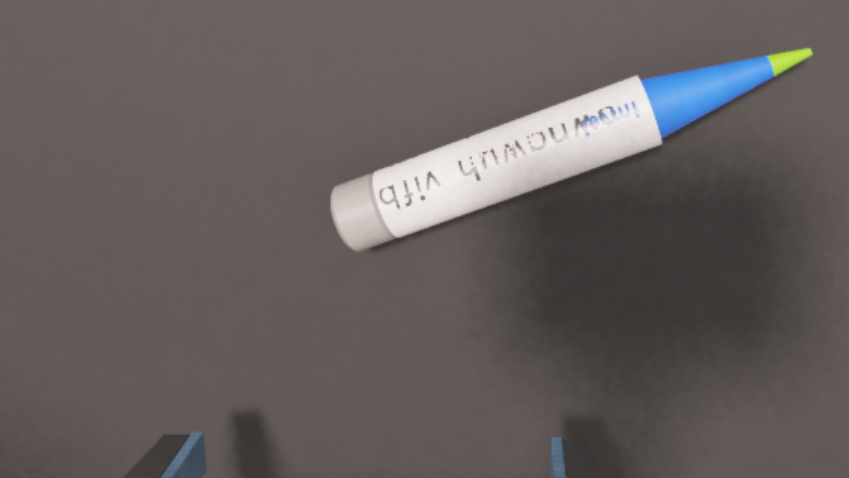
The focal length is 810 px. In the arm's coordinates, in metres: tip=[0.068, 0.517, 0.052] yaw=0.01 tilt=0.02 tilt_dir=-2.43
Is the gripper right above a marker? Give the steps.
Marker: pixel (538, 149)
Where the gripper would land: (397, 387)
Error right in the image ~ 0.033 m
Error up in the image ~ 0.063 m
Image right, in the arm's axes = (cos(yaw), sin(yaw)) = (cos(0.01), sin(0.01)) = (1.000, 0.010)
Image up, in the arm's axes = (-sin(yaw), cos(yaw)) = (-0.010, 1.000)
Move = error right * image right + error up * image up = 0.033 * (1.000, 0.010) + 0.063 * (-0.010, 1.000) = (0.032, 0.063) m
Target = tip + move = (0.068, 0.517) + (0.032, 0.063) = (0.100, 0.580) m
Length of the move = sqrt(0.032**2 + 0.063**2) = 0.071 m
Lined up (within 0.02 m)? 0.071 >= 0.02, so no
